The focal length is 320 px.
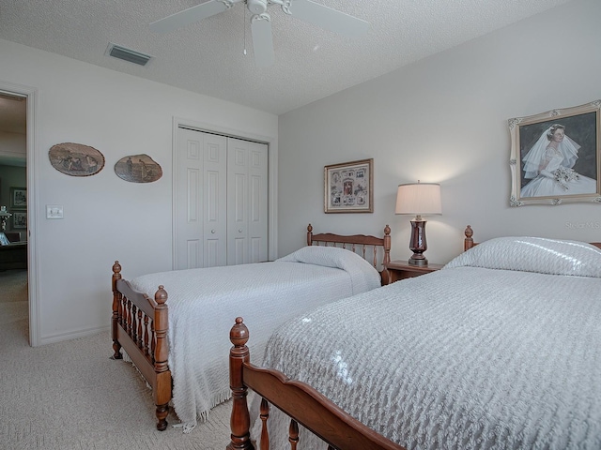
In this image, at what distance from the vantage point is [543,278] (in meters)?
1.67

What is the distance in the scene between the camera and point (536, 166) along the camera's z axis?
227cm

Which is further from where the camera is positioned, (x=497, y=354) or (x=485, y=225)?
(x=485, y=225)

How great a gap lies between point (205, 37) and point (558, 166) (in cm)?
275

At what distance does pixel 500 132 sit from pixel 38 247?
12.8ft

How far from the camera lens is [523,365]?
0.72m

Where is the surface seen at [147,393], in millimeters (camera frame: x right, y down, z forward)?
(-965, 1066, 2027)

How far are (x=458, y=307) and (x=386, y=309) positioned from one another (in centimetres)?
26

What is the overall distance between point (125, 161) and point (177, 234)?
92cm

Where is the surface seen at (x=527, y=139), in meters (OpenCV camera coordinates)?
(1.64, -0.62, 2.31)

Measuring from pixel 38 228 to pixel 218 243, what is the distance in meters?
1.74

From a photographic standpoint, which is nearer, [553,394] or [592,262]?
[553,394]

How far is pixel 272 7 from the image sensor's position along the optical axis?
7.10 feet

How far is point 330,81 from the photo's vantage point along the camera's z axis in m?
3.34

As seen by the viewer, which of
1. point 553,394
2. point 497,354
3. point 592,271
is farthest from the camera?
point 592,271

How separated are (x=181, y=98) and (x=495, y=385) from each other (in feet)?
12.4

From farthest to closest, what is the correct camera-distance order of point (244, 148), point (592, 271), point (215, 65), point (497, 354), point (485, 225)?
point (244, 148) → point (215, 65) → point (485, 225) → point (592, 271) → point (497, 354)

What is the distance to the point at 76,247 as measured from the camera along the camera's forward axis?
295cm

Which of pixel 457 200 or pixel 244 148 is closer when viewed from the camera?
pixel 457 200

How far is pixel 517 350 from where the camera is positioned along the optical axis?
795 millimetres

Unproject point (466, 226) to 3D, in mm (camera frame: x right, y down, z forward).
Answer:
(1372, 12, 2654)

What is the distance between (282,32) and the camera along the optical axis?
2455 mm

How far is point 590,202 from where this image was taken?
207cm
